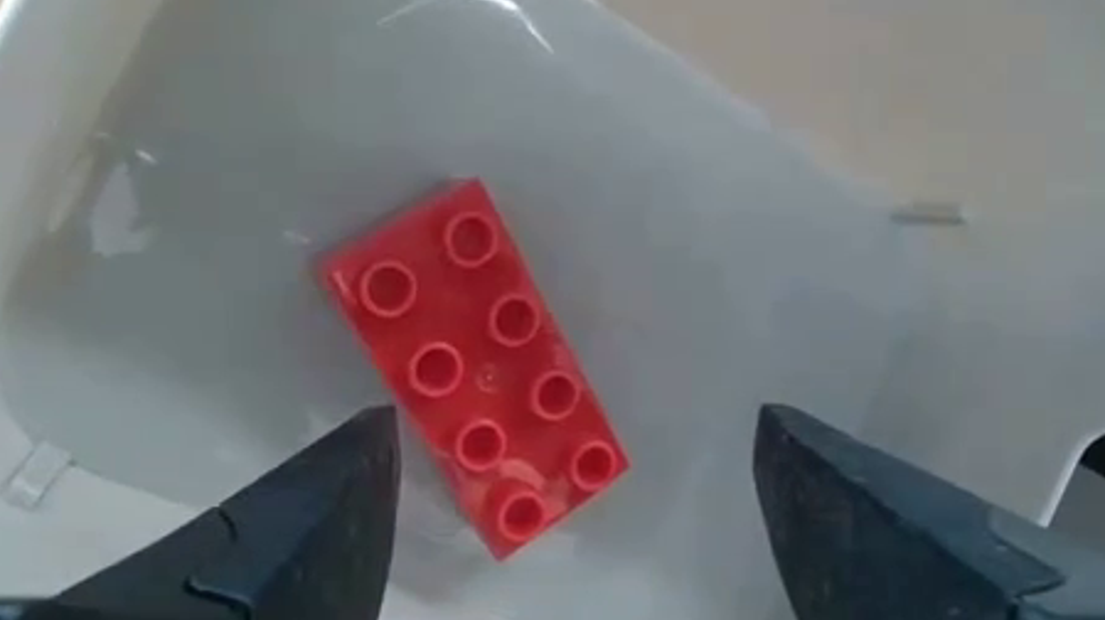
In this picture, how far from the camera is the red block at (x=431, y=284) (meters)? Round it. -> Maybe 0.14 meters.
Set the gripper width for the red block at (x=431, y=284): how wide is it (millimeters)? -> I'd say 31 millimeters.
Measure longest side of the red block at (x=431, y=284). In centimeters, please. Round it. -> It's 6 centimeters long.
